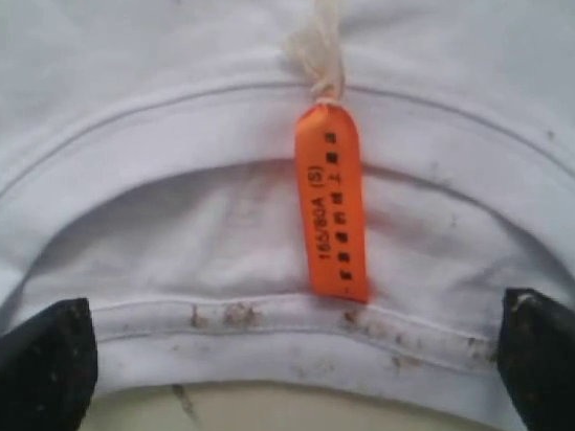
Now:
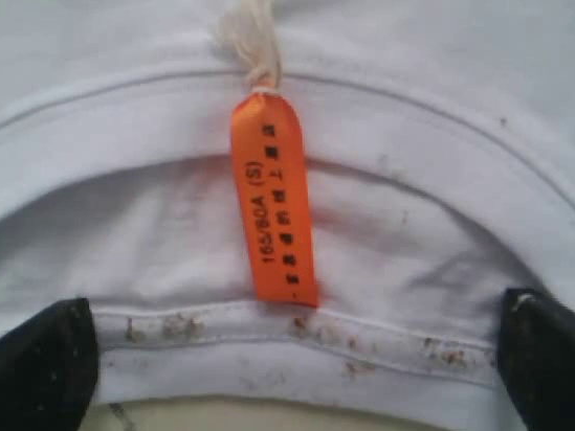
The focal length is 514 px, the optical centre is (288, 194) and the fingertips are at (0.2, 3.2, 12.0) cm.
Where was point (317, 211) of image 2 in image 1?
[371, 214]
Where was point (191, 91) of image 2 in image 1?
[260, 101]
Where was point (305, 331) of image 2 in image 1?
[355, 325]
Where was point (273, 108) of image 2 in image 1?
[335, 117]
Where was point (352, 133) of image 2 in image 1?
[407, 142]
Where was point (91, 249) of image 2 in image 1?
[163, 241]
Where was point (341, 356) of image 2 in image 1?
[388, 350]
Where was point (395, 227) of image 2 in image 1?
[444, 230]
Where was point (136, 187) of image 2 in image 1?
[207, 187]
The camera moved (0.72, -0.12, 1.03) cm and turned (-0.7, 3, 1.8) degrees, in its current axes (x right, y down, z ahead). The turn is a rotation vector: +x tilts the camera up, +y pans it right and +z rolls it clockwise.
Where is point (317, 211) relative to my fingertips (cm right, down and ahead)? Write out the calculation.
In image 1: (371, 214)
Lens distortion: small
Corrected for the turn = (371, 214) rotated by (0.7, -3, -1.8) degrees = (344, 205)
Parallax in x = 344 - 317 = 27 px
Pixels from centre = 344 - 288 = 56 px
Depth = (focal length * move right - pixels from centre * move ahead) / parallax = (514 * 0.72 - 56 * 1.03) / 27 = (370.08 - 57.68) / 27 = 312.4 / 27 = 11.6 cm
Right of the camera = (x - centre x) * depth / focal length = (317 - 288) * 11.6 / 514 = 0.7 cm
Down from the camera = (y - centre y) * depth / focal length = (211 - 194) * 11.6 / 514 = 0.4 cm
From the fingertips = (right, down, depth) - fingertips = (0.7, 0.4, 11.6) - (0.2, 3.2, 12.0) = (0.5, -2.8, -0.4) cm
Would closing now pinch that exact spot? no
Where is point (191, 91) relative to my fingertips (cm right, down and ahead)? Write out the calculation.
In image 1: (260, 101)
Lens distortion: small
Corrected for the turn = (260, 101) rotated by (0.7, -3, -1.8) degrees = (230, 95)
Parallax in x = 230 - 191 = 39 px
Pixels from centre = 230 - 288 = -58 px
Depth = (focal length * move right - pixels from centre * move ahead) / parallax = (514 * 0.72 - (-58) * 1.03) / 39 = (370.08 - (-59.74)) / 39 = 429.82 / 39 = 11.0 cm
Right of the camera = (x - centre x) * depth / focal length = (191 - 288) * 11.0 / 514 = -2.1 cm
Down from the camera = (y - centre y) * depth / focal length = (91 - 194) * 11.0 / 514 = -2.2 cm
From the fingertips = (right, down, depth) - fingertips = (-2.1, -2.2, 11.0) - (0.2, 3.2, 12.0) = (-2.3, -5.4, -1.0) cm
Would closing now pinch that exact spot? no
